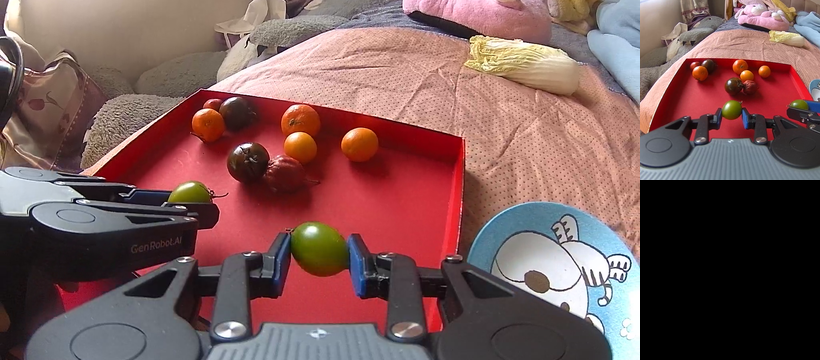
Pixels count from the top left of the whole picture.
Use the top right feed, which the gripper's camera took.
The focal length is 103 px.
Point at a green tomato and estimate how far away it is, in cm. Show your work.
Location: (731, 111)
Edges: (722, 110), (742, 110)
Size in pixels = 742 - 722 = 20 px
Physical size ~ 2.9 cm
Depth = focal length * physical size / size in pixels = 103 * 2.9 / 20 = 14.9 cm
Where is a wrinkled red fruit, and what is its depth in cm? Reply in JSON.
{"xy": [750, 87], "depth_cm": 21.5}
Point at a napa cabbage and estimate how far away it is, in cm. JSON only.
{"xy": [786, 38], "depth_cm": 44.3}
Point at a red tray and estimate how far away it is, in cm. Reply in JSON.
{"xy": [676, 88], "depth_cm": 22.7}
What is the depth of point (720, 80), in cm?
26.1
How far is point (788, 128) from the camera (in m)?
0.08
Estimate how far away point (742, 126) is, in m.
0.18
